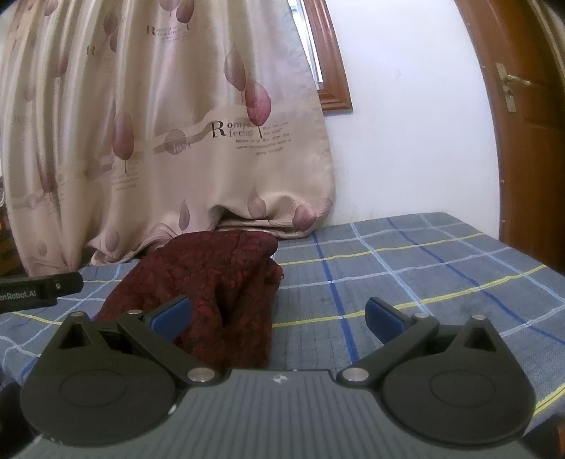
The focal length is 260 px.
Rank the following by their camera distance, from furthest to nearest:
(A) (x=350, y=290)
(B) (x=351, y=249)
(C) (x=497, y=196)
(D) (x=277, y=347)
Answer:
(C) (x=497, y=196)
(B) (x=351, y=249)
(A) (x=350, y=290)
(D) (x=277, y=347)

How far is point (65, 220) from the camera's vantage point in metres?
0.655

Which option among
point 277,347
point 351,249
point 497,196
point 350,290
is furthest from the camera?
point 497,196

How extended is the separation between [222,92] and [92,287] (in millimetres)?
573

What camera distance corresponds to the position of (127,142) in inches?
23.78

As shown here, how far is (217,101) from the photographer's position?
582 mm

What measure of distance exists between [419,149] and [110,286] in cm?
86.7

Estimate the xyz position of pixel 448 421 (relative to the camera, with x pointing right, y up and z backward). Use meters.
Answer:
(0.034, -0.038, -0.035)

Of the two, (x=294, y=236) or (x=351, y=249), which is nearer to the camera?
(x=351, y=249)

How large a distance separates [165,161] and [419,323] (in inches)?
31.16

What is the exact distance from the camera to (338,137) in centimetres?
66.2

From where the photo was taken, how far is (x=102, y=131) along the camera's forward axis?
713mm

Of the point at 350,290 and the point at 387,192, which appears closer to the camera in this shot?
the point at 350,290

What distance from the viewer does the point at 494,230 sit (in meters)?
0.655

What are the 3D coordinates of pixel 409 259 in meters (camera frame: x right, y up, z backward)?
(0.235, -0.042, -0.437)

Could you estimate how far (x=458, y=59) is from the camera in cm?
54.6

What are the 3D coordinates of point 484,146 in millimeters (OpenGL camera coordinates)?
(638, 277, -603)

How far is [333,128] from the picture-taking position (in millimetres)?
657

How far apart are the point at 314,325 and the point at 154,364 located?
0.267 meters

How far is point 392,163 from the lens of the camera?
2.169 feet

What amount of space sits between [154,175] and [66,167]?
324 millimetres

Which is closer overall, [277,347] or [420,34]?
[277,347]

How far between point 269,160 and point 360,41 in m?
0.453
